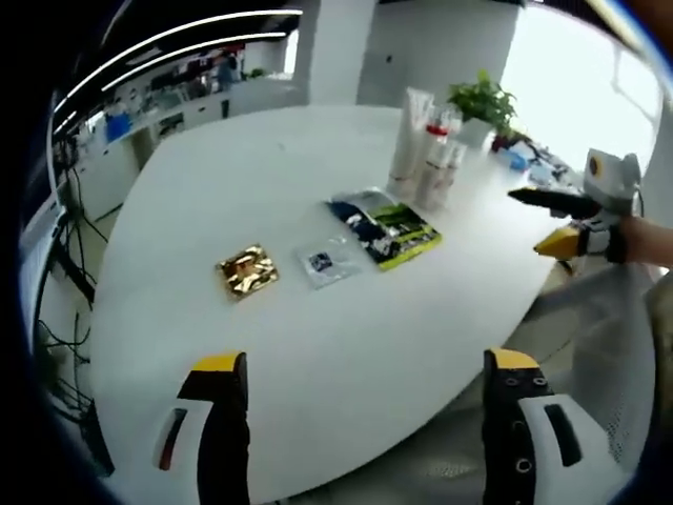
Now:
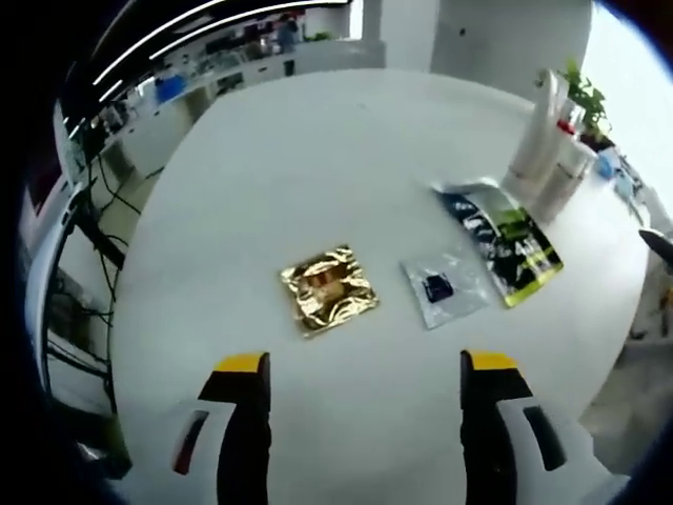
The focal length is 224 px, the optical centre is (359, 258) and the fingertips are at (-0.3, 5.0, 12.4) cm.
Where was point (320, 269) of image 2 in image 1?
[242, 260]
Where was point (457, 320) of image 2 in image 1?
[338, 282]
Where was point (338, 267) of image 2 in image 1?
[253, 258]
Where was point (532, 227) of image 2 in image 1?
[411, 215]
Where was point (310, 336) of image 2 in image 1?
[234, 302]
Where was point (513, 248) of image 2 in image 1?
[388, 231]
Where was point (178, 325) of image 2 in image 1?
[144, 314]
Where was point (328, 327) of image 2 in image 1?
[246, 295]
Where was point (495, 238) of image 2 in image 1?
[372, 226]
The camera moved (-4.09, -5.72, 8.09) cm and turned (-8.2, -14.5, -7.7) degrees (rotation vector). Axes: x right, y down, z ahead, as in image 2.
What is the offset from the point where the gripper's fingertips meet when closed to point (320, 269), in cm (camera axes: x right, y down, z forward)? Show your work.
In image 1: (242, 260)
Lens distortion: small
Without the rotation = (242, 260) rotated by (8.2, 14.5, 7.7) degrees = (309, 218)
Shift in y = 218 − 269 = -51 px
Pixels from centre = 218 − 258 = -40 px
Depth = (focal length × move down − pixels from centre × move ahead) ÷ shift = (224 × (-5.72) − (-40) × 8.09) ÷ (-51) = (-1281.28 − (-323.6)) ÷ (-51) = -957.68 ÷ (-51) = 18.8 cm
Right of the camera = (x − centre x) × depth ÷ focal length = (320 − 359) × 18.8 ÷ 224 = -3.3 cm
Down from the camera = (y − centre y) × depth ÷ focal length = (269 − 258) × 18.8 ÷ 224 = 0.9 cm
From the fingertips = (right, down, depth) − fingertips = (-3.3, 0.9, 18.8) − (-0.3, 5.0, 12.4) = (-3.0, -4.1, 6.4) cm
Between the fingers? no
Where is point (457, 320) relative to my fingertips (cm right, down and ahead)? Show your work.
In image 1: (338, 282)
Lens distortion: too large to triangulate
Depth ≈ 16.0 cm
Right of the camera ≈ 7.8 cm
Down from the camera ≈ 4.9 cm
From the fingertips = (right, down, depth) − fingertips = (7.8, 4.9, 16.0) − (-0.3, 5.0, 12.4) = (8.1, -0.1, 3.6) cm
Between the fingers? no
